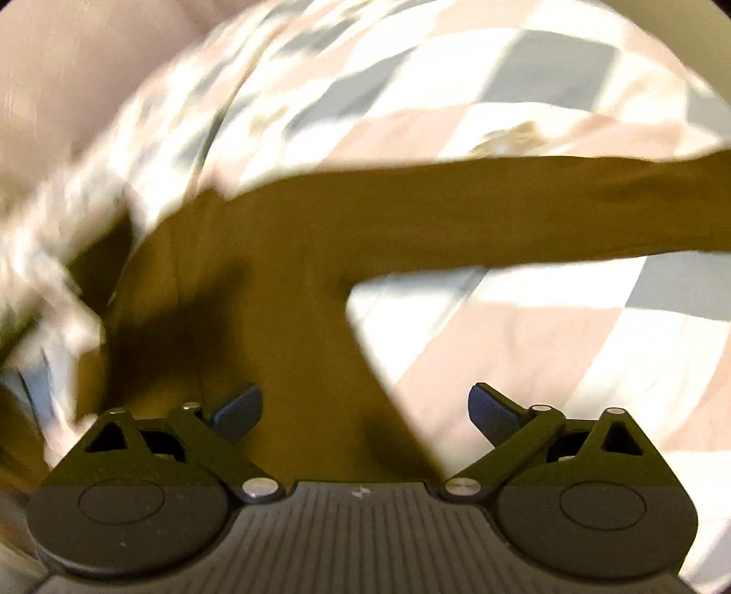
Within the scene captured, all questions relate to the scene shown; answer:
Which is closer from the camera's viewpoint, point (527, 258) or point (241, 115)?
point (527, 258)

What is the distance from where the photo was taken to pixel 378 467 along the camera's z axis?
246mm

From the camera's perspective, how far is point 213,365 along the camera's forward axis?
33.0 centimetres

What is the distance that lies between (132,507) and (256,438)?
10.31 inches

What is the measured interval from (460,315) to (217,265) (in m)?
0.274

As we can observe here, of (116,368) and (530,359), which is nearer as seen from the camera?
(530,359)

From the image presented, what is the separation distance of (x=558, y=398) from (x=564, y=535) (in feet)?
0.742

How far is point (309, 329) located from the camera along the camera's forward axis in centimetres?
29.9

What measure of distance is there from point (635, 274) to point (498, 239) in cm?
13.0

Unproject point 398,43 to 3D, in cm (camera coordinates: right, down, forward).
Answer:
(4.3, -38.0, 36.4)

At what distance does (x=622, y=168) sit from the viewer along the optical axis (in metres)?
0.242

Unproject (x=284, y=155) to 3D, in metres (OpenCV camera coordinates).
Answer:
(-0.106, -0.206, 0.397)

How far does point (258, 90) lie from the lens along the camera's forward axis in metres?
0.480

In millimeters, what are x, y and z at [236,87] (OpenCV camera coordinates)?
(-249, -433, 511)

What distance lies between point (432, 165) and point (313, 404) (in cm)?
25.3

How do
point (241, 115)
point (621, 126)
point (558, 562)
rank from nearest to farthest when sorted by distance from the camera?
point (558, 562), point (621, 126), point (241, 115)

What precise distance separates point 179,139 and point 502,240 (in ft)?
1.981

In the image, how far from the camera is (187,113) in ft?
1.812

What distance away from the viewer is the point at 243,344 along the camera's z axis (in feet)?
1.055

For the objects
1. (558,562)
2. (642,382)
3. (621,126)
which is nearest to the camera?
(558,562)

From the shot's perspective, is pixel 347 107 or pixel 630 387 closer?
pixel 630 387

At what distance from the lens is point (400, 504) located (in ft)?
0.178

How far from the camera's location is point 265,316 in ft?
1.050
